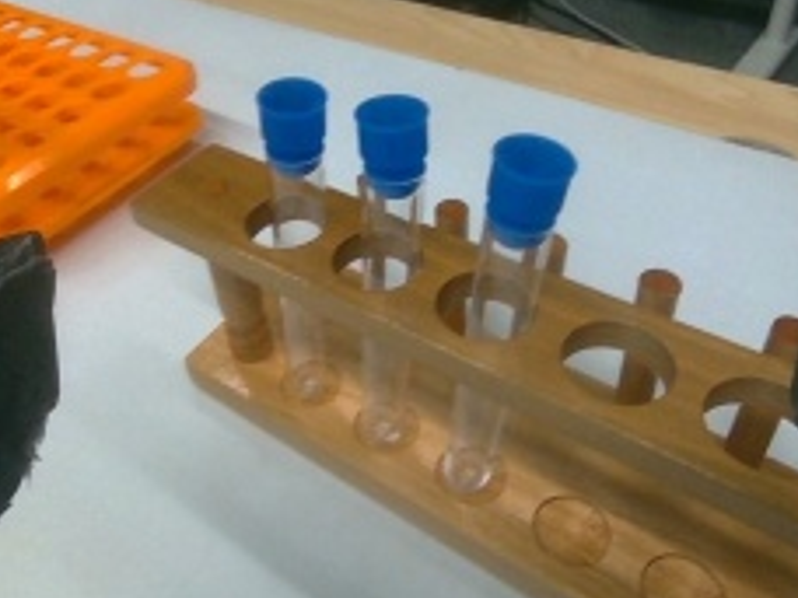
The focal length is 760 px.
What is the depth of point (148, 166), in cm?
35.8
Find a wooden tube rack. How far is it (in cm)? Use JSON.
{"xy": [673, 540], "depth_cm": 19.8}
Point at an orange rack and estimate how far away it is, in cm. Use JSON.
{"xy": [85, 113], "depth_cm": 34.1}
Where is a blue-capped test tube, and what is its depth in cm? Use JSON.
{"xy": [533, 166], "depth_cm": 15.0}
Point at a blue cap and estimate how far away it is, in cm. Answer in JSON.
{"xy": [390, 113], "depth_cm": 16.5}
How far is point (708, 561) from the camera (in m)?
0.19
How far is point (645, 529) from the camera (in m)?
0.20
